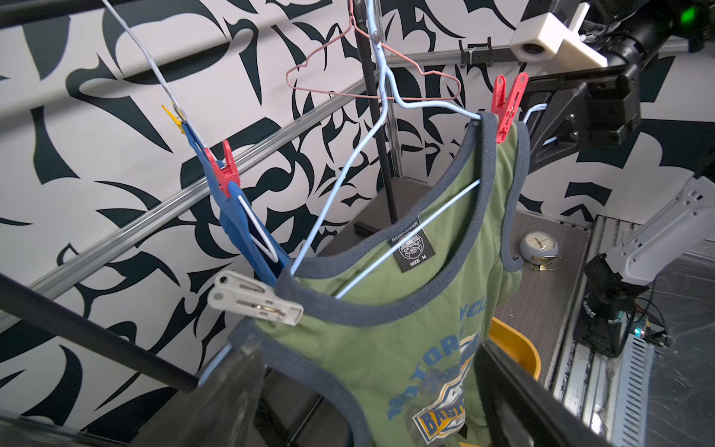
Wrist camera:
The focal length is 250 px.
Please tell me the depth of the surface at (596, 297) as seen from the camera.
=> It's roughly 542 mm from the lens.
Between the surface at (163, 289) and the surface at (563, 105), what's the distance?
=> I'd say 797 mm.
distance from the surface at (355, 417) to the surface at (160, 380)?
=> Straight line: 304 mm.
